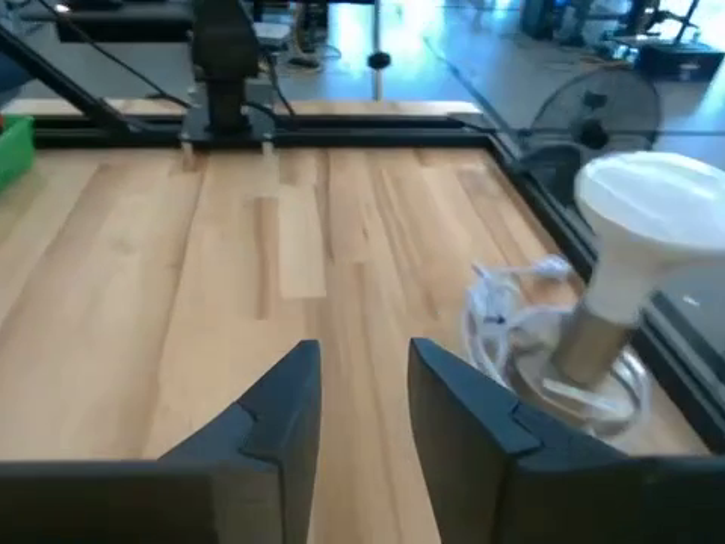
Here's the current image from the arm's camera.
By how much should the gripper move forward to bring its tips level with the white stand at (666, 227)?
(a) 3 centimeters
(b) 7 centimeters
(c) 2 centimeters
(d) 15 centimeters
(d)
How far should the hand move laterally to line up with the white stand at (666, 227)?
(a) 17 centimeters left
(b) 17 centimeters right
(b)
